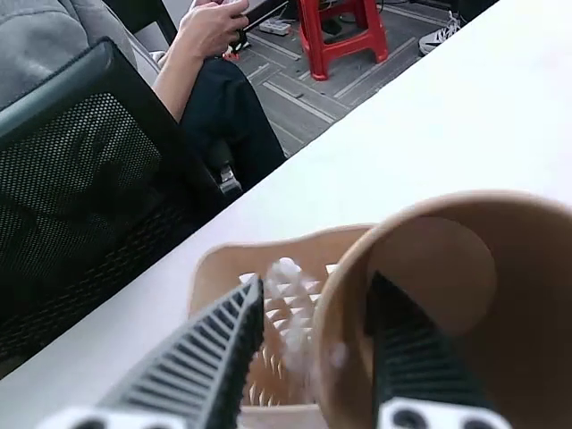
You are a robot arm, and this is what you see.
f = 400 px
[request] From the camera, how far is the spot at pixel x=563, y=103?
[reply] Approximately 0.410 metres.
[request] Compare the depth of the spot at pixel x=137, y=105 and the spot at pixel x=189, y=55; which is closer to the camera?
[reply] Closer: the spot at pixel x=137, y=105
[request] Looking at this photo, what's the depth of the spot at pixel x=397, y=337?
[reply] It's about 0.100 metres away.
[request] From this vantage point, how far off is the spot at pixel x=67, y=82?
[reply] I'd estimate 0.330 metres.
[request] Tell which is farther away: the spot at pixel x=402, y=310 or the spot at pixel x=442, y=15.
[reply] The spot at pixel x=442, y=15 sits farther back.
